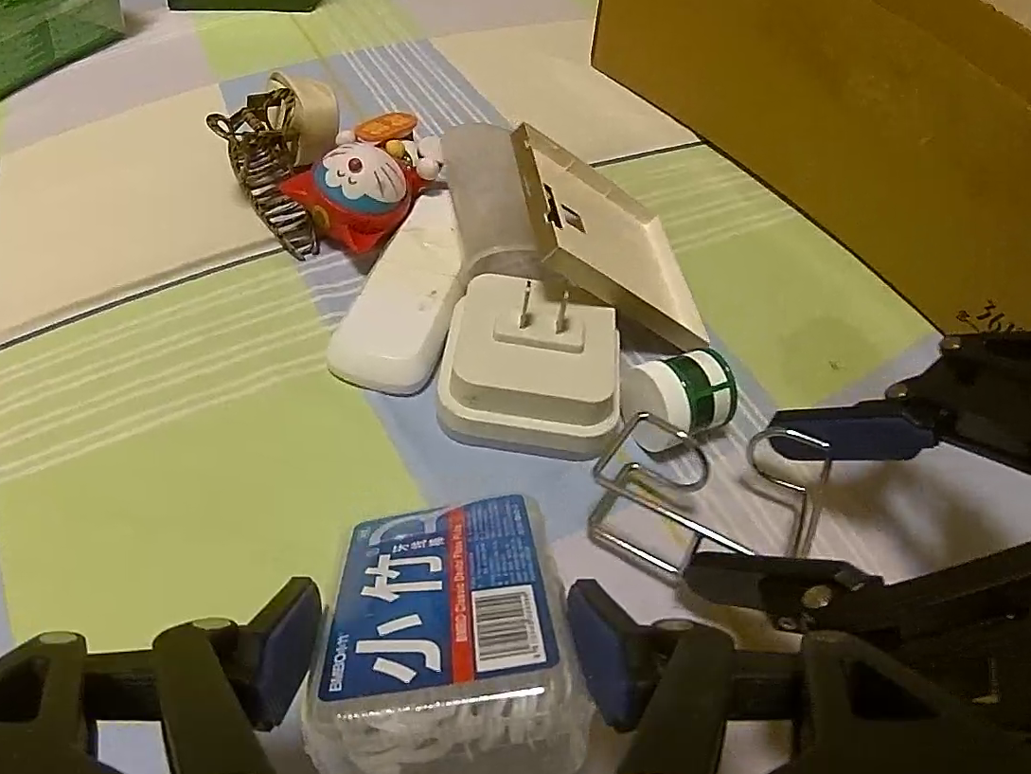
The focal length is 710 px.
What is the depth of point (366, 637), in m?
0.137
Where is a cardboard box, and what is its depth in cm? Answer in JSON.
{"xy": [915, 119], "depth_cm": 25.3}
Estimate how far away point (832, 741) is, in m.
0.063
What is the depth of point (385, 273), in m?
0.275
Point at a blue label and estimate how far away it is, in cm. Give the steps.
Pixel: (441, 594)
Opposite edges: (333, 617), (543, 578)
Size in pixels = sqrt((543 - 333)^2 + (617 - 578)^2) = 214 px
True size: about 4.5 cm
Distance = focal length * true size / size in pixels = 710 * 4.5 / 214 = 14.9 cm
